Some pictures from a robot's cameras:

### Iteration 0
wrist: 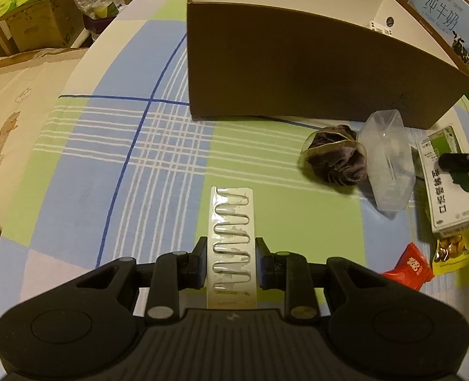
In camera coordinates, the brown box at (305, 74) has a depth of eighteen centimetres.
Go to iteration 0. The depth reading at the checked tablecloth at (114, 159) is twenty centimetres.
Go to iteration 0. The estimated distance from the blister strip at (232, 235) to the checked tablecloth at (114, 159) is fourteen centimetres.

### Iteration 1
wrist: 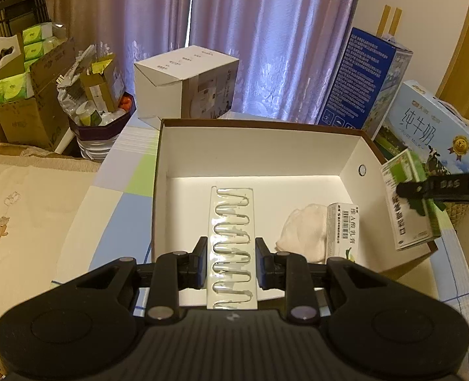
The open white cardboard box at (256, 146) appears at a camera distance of thirty-seven centimetres.

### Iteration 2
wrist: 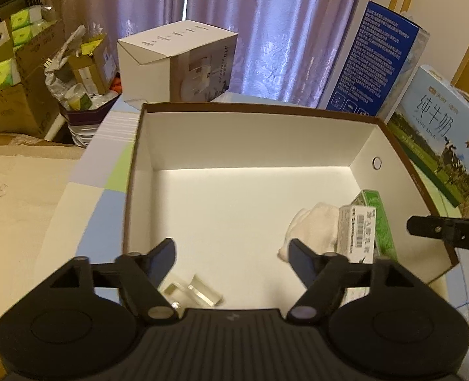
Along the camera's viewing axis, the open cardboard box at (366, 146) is thirty-five centimetres out.
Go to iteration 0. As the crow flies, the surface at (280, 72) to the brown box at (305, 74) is two centimetres.
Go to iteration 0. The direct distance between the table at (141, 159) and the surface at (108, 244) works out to eight centimetres.

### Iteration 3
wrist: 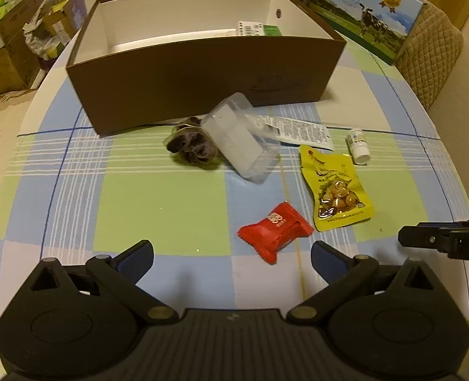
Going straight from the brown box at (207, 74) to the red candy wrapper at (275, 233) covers nineteen centimetres.
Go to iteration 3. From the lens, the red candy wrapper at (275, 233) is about twenty-three centimetres away.
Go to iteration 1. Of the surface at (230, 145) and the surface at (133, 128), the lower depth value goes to the surface at (230, 145).
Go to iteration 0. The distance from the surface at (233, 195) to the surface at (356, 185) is fourteen centimetres.
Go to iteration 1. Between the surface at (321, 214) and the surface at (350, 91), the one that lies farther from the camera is the surface at (350, 91).
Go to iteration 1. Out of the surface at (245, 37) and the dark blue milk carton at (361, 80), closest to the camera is the dark blue milk carton at (361, 80).
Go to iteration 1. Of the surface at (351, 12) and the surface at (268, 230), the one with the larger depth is the surface at (351, 12).
